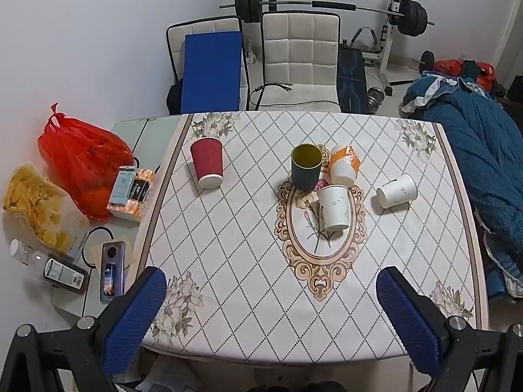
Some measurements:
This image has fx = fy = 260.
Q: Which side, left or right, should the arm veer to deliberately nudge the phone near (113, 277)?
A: Left
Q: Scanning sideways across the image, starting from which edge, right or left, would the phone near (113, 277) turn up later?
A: Right
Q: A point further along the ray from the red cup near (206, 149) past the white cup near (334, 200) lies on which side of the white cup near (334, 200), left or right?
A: Right
